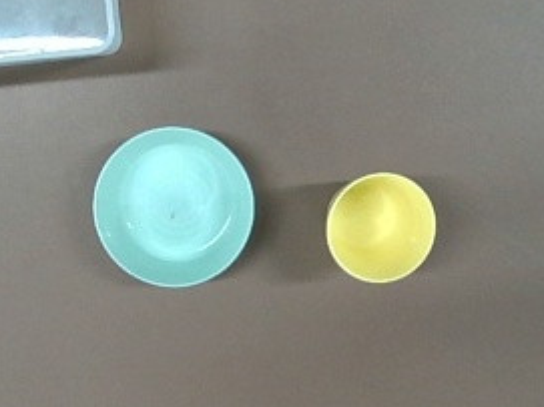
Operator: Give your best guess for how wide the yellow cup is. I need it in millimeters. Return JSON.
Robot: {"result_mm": 82}
